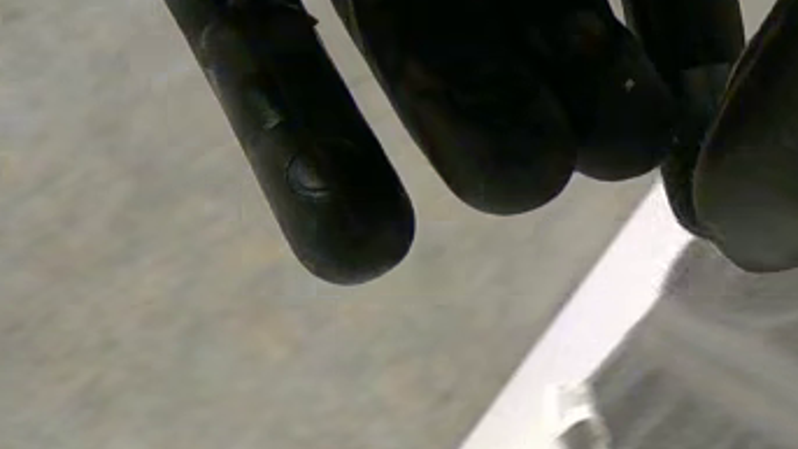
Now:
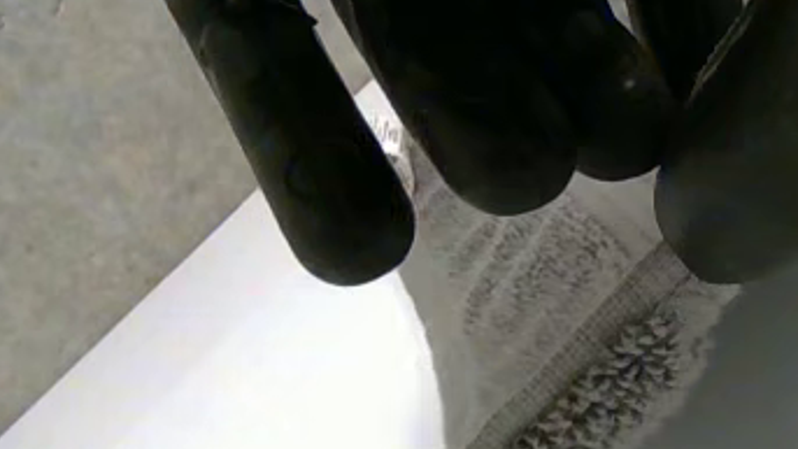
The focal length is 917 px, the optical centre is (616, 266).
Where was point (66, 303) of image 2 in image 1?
out of view
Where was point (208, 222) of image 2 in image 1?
[465, 427]
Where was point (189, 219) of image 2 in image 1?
[450, 427]
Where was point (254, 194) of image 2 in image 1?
[503, 395]
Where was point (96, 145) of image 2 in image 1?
[367, 373]
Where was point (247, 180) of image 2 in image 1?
[495, 383]
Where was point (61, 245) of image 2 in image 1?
out of view
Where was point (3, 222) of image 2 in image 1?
out of view
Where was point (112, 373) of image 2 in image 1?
out of view
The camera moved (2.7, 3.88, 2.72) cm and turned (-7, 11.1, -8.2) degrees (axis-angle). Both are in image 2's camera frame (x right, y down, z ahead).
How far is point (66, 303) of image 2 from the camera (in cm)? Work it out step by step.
Same point in image 1: out of view, so can't triangulate
Estimated depth ≈ 55.4 cm
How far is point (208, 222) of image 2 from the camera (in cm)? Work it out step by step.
Same point in image 1: (465, 427)
Lens distortion: small
Without the rotation = (465, 427) rotated by (7, -11.1, 8.2) degrees = (263, 282)
Shift in y = 282 - 222 = 60 px
Pixels from centre = 282 - 266 = 16 px
Depth = (focal length × move down - pixels from centre × move ahead) / shift = (917 × 3.88 - 16 × 2.72) / 60 = (3557.96 - 43.52) / 60 = 3514.44 / 60 = 58.6 cm
